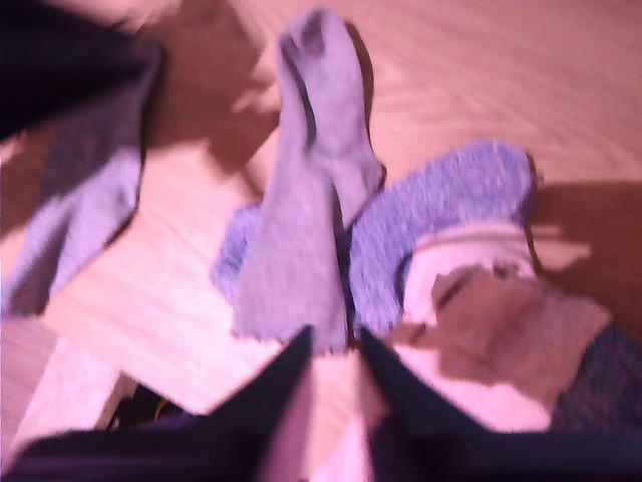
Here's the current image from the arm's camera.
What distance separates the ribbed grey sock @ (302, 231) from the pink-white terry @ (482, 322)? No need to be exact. 117 mm
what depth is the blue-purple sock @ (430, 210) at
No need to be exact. 306 mm
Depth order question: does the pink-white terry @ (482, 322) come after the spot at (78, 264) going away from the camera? no
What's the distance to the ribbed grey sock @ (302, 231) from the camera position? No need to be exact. 280 mm
